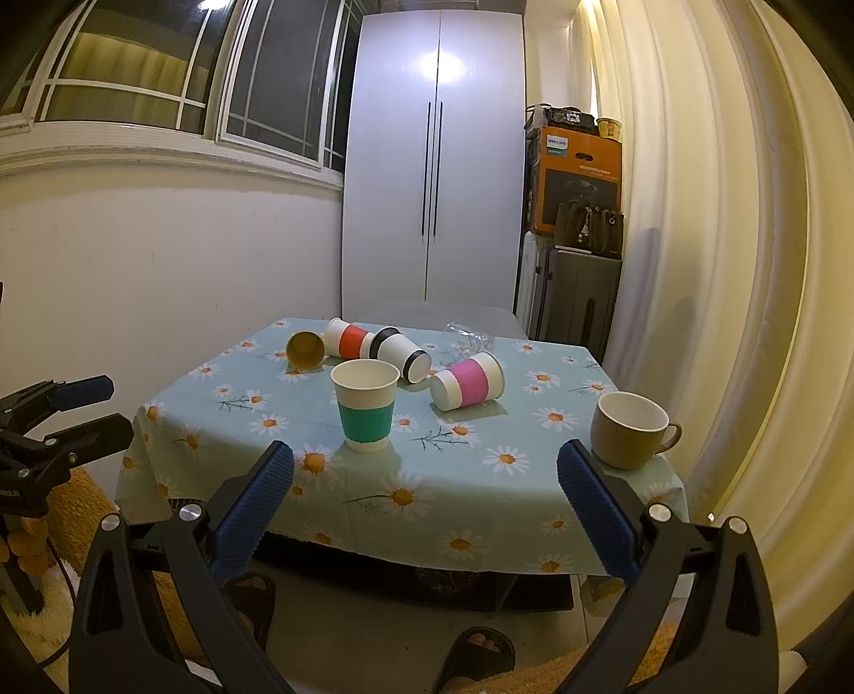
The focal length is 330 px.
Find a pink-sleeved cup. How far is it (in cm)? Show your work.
Location: (473, 381)
Opposite edges: (430, 390), (502, 371)
Size in the image = √((502 − 430)² + (390 − 371)²) = 74 px
Real size ≈ 10.6 cm
Distance from the camera = focal length × real size ÷ size in the image = 330 × 10.6 ÷ 74 = 47.3 cm
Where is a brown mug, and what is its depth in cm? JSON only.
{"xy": [627, 430], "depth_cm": 30.5}
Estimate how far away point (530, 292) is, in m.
1.546
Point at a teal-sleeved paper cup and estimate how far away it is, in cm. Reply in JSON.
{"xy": [357, 408], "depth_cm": 33.5}
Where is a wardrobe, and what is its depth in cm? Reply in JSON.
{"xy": [434, 172], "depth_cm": 159.4}
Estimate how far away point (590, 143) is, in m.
1.147
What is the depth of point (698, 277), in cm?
76.2
